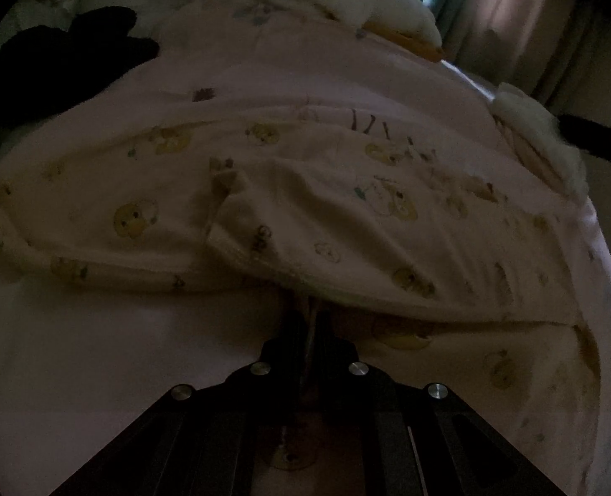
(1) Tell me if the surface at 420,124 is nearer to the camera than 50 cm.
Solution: Yes.
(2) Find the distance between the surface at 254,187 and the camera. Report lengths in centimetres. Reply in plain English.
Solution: Relative to the camera, the surface at 254,187 sits at a depth of 13.0 cm.
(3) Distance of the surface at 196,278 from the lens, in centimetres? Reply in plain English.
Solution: The surface at 196,278 is at a depth of 10.4 cm.
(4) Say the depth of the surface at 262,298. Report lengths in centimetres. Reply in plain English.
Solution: The range from the camera to the surface at 262,298 is 11.0 cm.
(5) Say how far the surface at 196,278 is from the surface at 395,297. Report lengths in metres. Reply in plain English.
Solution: The straight-line distance between the surface at 196,278 and the surface at 395,297 is 0.091 m.
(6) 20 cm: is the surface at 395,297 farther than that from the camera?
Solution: No.
